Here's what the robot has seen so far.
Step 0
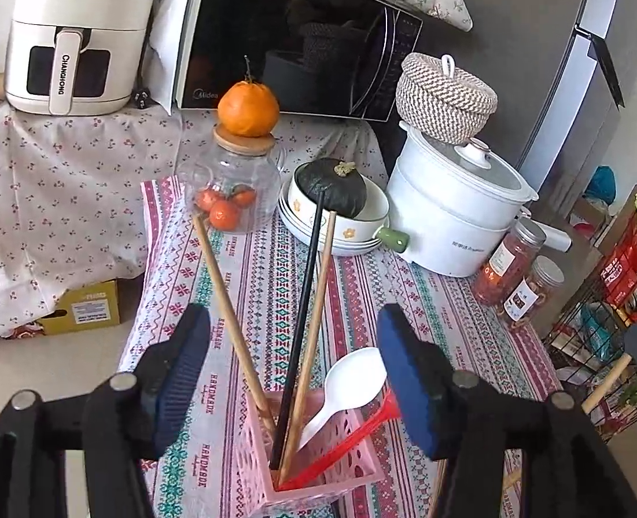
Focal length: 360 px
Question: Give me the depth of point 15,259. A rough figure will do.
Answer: ~42 cm

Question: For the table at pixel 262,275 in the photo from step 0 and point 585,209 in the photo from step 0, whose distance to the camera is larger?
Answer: point 585,209 in the photo from step 0

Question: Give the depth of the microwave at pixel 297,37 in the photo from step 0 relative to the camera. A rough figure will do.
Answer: ~48 cm

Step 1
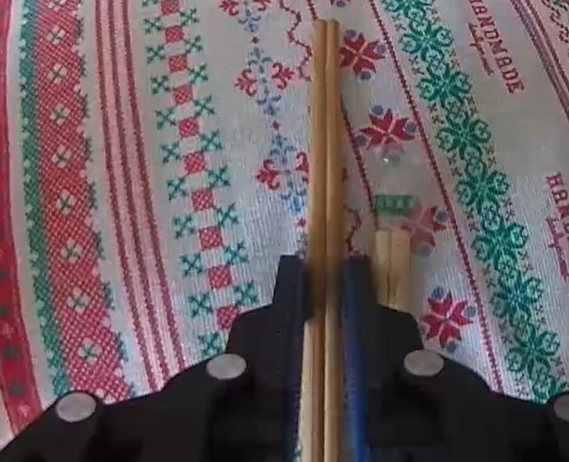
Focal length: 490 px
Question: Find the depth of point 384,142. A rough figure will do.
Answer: ~14 cm

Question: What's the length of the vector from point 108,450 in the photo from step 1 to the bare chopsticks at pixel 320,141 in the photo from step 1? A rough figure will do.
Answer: ~10 cm

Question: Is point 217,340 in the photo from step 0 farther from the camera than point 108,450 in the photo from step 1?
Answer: yep

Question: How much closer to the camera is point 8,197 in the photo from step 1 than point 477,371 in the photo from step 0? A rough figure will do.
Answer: 29 cm

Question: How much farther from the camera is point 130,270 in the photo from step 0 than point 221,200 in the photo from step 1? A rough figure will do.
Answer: 47 cm

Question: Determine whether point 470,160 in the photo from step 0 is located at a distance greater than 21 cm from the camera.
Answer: yep

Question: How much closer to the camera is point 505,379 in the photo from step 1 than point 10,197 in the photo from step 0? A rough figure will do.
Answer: 27 cm

